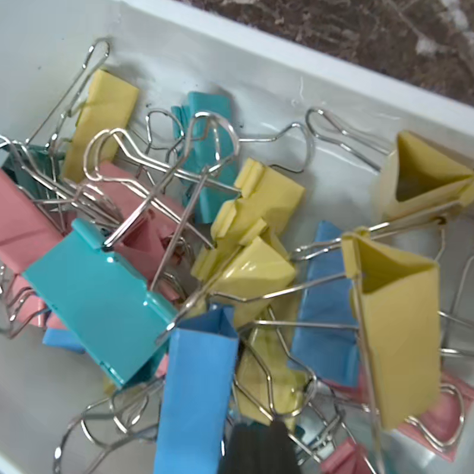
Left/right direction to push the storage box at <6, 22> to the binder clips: right.
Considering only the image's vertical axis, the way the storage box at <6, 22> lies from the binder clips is up.
